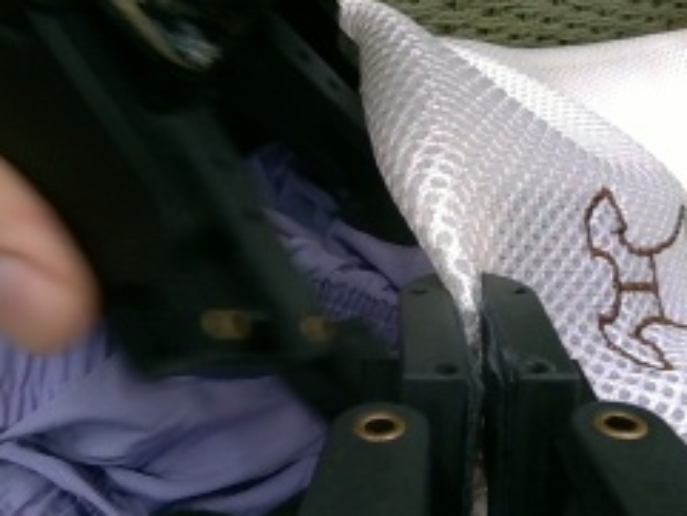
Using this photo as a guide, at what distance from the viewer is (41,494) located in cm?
15.3

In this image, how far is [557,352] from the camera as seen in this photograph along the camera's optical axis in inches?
3.06

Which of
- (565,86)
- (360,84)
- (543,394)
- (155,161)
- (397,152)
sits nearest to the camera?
(543,394)

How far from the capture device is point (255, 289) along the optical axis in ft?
0.364

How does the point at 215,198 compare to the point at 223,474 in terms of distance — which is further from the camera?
the point at 223,474

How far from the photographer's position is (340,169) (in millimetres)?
156

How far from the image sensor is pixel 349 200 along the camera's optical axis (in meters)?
0.159

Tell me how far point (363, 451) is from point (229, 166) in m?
0.058

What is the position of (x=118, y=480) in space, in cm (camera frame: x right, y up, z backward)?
(-5.3, -5.3, -15.2)

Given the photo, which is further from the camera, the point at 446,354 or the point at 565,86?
the point at 565,86

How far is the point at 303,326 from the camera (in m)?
0.114

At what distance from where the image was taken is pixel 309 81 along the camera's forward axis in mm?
140

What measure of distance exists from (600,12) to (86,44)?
0.339m

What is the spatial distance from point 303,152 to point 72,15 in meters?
0.073

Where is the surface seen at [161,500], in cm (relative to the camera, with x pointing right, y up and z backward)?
(-4.4, -6.0, -15.5)

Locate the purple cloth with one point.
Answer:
(64,423)

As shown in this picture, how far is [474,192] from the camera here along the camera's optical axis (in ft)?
0.399

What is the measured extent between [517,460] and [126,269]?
0.067 m
